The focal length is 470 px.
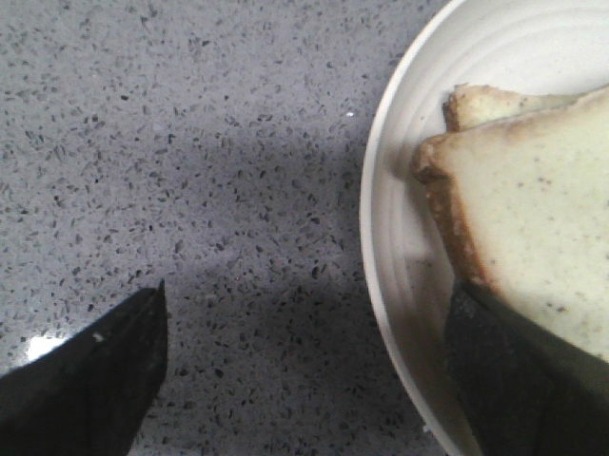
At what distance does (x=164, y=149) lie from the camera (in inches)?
6.24

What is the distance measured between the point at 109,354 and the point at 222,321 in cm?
7.2

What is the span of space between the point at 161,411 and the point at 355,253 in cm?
7.9

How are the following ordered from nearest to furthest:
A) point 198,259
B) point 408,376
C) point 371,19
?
1. point 408,376
2. point 198,259
3. point 371,19

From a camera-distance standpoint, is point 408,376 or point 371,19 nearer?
point 408,376

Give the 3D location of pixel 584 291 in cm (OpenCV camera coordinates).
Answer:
(7.4, 2.2, 12.4)

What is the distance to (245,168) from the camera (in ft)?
0.527

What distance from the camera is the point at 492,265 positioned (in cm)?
12.3

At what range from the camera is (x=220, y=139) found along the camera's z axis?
0.161 m

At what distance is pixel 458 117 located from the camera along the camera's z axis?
152 millimetres

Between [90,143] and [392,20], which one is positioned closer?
[90,143]

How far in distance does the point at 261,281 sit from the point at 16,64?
11.0cm

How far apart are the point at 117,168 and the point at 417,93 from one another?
0.339ft

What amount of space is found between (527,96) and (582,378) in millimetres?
112

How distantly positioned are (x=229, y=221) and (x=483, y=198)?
0.080 metres

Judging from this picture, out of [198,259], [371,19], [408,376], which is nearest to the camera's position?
[408,376]

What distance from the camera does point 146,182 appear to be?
0.511 feet

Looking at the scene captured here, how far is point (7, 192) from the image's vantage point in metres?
0.150

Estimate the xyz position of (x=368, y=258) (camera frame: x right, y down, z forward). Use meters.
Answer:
(0.018, 0.015, 0.133)

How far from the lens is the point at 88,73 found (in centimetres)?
16.0

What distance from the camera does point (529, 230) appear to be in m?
0.124

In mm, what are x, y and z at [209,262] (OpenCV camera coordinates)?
(-31, 18, 154)
